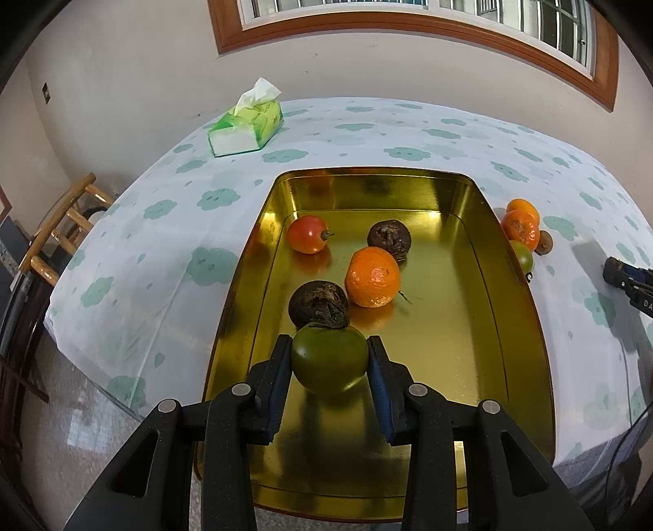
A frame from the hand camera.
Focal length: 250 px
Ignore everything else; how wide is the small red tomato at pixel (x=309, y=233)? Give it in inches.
1.3 in

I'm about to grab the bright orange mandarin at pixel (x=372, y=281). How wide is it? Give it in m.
0.035 m

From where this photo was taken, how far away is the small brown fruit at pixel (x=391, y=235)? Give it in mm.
185 mm

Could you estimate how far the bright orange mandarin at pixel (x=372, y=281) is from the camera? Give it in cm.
15.1 cm

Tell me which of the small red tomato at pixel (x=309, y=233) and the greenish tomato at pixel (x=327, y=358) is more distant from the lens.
The small red tomato

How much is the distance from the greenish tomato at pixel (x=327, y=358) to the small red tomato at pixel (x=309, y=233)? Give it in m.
0.113 m

